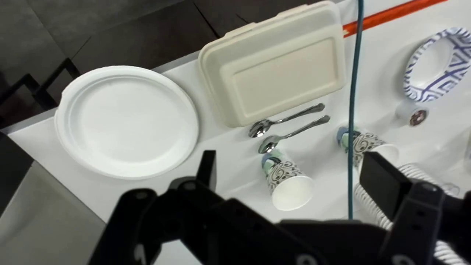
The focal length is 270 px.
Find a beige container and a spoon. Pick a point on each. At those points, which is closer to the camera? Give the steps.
Beige container: pixel (272, 66), depth ≈ 38.7 cm
Spoon: pixel (270, 142), depth ≈ 55.1 cm
Compare the depths: 38.7 < 55.1
Closer to the camera: beige container
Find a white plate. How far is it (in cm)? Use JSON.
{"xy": [126, 118], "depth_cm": 45.2}
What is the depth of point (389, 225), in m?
0.615
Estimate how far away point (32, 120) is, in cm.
43.4
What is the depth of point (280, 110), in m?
0.430
